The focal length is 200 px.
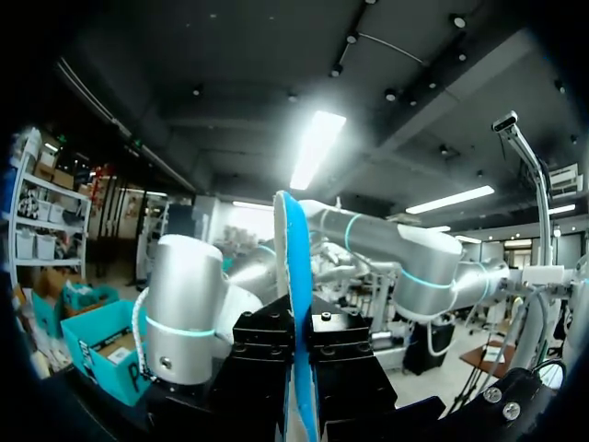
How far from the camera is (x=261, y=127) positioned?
2.734m

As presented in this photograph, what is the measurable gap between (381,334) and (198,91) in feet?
12.608

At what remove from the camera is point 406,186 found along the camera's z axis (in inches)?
149.20

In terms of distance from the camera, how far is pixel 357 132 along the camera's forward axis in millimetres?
2667

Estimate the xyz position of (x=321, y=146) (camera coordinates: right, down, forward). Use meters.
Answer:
(0.243, -0.917, 2.098)

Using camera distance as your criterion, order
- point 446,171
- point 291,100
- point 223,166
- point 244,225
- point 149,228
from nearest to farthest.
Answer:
1. point 291,100
2. point 446,171
3. point 149,228
4. point 223,166
5. point 244,225

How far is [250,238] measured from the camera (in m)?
5.381

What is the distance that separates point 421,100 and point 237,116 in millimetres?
2519

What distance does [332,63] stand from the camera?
1.551m

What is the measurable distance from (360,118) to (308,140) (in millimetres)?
1029

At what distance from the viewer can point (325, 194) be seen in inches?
188.65

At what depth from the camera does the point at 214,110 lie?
2468 mm

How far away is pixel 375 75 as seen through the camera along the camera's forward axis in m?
1.558

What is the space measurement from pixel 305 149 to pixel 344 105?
88.6 cm

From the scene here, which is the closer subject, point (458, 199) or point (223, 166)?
point (458, 199)

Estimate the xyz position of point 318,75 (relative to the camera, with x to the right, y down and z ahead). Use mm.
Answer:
(216, -1777, 1782)

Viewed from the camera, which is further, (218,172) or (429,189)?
(218,172)

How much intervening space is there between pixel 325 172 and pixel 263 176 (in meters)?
1.674

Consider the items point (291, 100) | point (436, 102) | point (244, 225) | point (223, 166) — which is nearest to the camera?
point (436, 102)

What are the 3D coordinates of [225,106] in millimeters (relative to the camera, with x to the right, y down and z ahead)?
(-1188, -1893, 2469)

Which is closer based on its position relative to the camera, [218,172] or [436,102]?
[436,102]

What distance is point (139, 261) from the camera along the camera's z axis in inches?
125.49

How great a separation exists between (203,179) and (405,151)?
4589mm
